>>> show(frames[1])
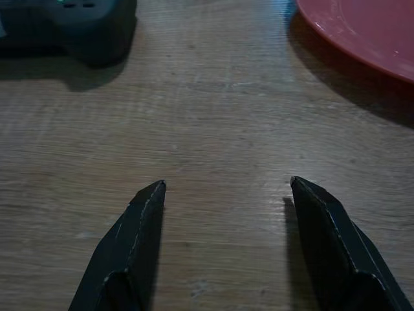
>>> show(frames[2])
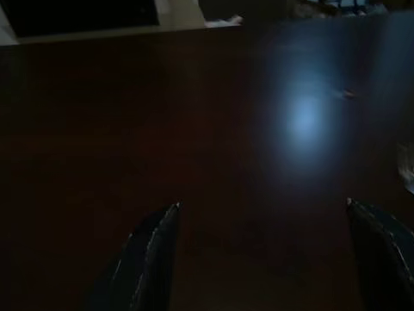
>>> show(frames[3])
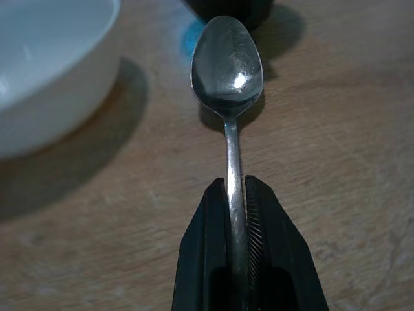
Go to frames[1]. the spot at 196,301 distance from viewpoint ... 10.0 cm
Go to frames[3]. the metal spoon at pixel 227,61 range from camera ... 12.7 cm
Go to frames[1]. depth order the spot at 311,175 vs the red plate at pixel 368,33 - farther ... The red plate at pixel 368,33
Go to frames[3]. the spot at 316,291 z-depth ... 6.0 cm
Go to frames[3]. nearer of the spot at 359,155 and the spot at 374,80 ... The spot at 359,155
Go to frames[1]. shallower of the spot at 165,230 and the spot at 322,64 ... The spot at 165,230
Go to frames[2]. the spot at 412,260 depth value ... 7.2 cm
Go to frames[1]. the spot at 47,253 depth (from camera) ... 11.7 cm
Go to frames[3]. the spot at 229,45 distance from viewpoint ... 13.0 cm
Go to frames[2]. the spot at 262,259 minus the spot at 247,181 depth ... -6.7 cm
